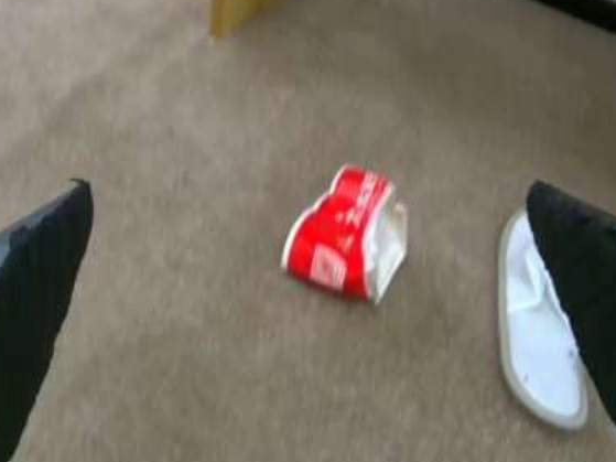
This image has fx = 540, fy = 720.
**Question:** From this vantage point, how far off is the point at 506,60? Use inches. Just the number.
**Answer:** 38.9

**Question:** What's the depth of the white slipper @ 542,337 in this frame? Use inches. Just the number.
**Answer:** 21.9

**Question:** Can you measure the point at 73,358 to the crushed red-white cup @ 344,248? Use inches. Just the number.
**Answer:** 10.6

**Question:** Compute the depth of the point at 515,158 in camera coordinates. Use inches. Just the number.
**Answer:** 31.2

